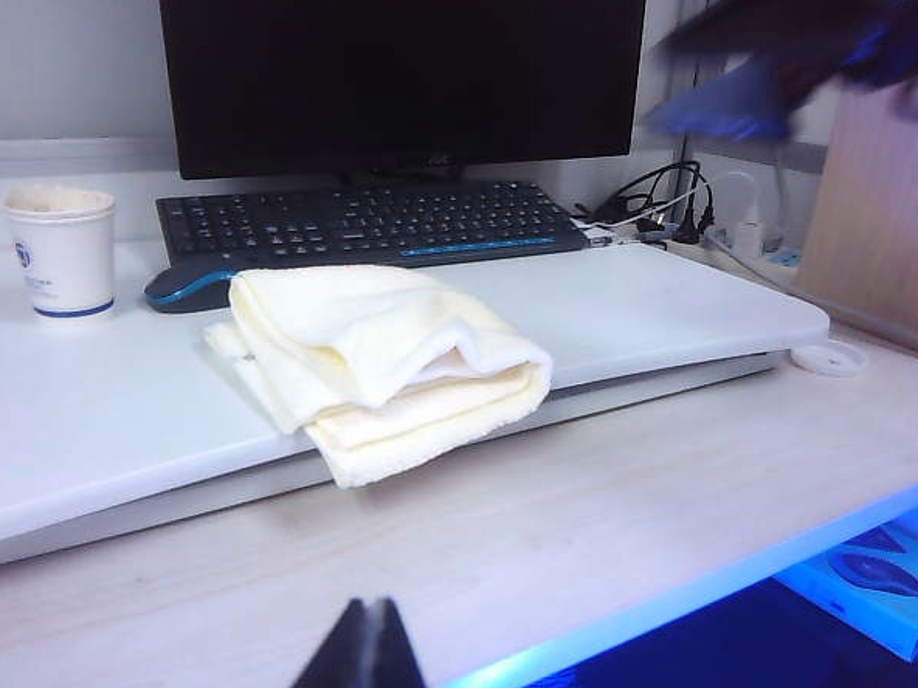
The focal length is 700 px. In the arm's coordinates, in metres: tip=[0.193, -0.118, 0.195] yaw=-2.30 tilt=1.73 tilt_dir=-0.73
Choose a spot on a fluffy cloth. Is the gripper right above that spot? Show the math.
Fluffy cloth: pixel (394, 368)
Going straight down, the gripper lands: below the image
Gap right in the image ~ -0.019 m
Gap up in the image ~ 0.299 m
Image right, in the arm's axes = (cos(yaw), sin(yaw)) = (cos(-2.30), sin(-2.30)) = (-0.666, -0.746)
Image up, in the arm's axes = (-sin(yaw), cos(yaw)) = (0.746, -0.666)
Move = gap right * image right + gap up * image up = -0.019 * (-0.666, -0.746) + 0.299 * (0.746, -0.666) = (0.236, -0.185) m
Goal = tip + move = (0.193, -0.118) + (0.236, -0.185) = (0.429, -0.303) m
Length of the move = sqrt(0.236**2 + (-0.185)**2) = 0.300 m
Lined up (within 0.02 m)? 0.300 >= 0.02, so no
